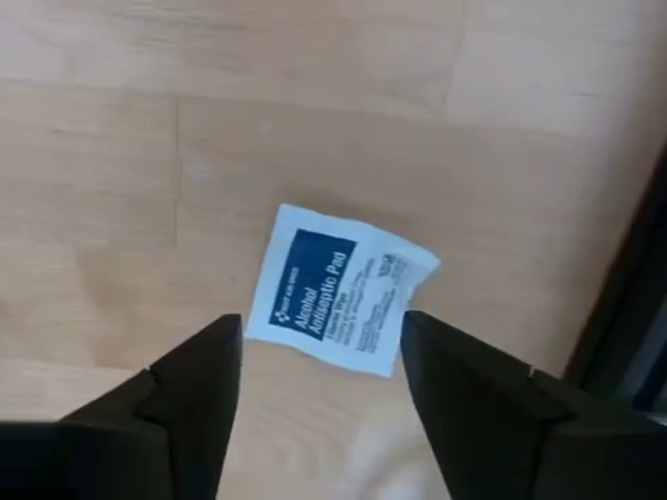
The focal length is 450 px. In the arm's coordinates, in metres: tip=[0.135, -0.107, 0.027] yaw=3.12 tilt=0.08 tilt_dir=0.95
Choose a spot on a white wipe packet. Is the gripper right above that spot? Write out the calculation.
White wipe packet: pixel (345, 271)
Going straight down, the gripper lands at: (314, 264)
Offset right in the picture ≈ 0.010 m
Offset up in the picture ≈ -0.002 m
Picture right, in the arm's axes = (cos(yaw), sin(yaw)) = (cos(3.12), sin(3.12)) = (-1.000, 0.022)
Picture up, in the arm's axes = (-sin(yaw), cos(yaw)) = (-0.022, -1.000)
Move = offset right × picture right + offset up × picture up = 0.010 × (-1.000, 0.022) + (-0.002) × (-0.022, -1.000) = (-0.010, 0.002) m
Target = tip + move = (0.135, -0.107) + (-0.010, 0.002) = (0.125, -0.105) m
Length of the move = √((-0.010)² + 0.002²) = 0.010 m
Lined up (within 0.02 m)? 0.010 < 0.02, so yes
